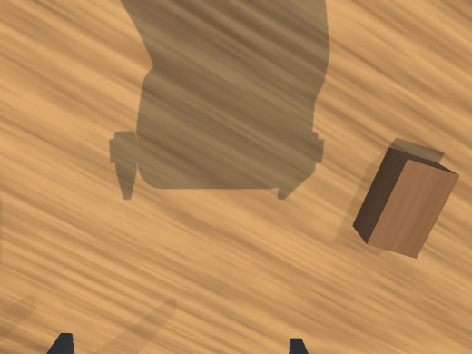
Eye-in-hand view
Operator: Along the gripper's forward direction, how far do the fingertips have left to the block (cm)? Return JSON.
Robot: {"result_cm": 6.5}
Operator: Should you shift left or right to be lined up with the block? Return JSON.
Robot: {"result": "right"}
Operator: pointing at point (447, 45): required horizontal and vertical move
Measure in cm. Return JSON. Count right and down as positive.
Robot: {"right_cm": 12.5, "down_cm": -9.8}
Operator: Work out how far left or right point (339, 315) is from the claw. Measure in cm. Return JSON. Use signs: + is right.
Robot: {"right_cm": 8.6}
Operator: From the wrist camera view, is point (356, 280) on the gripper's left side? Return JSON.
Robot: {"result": false}
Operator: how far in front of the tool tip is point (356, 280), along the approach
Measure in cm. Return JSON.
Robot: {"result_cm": 8.5}
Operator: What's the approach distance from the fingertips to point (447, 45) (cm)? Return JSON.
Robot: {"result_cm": 8.4}
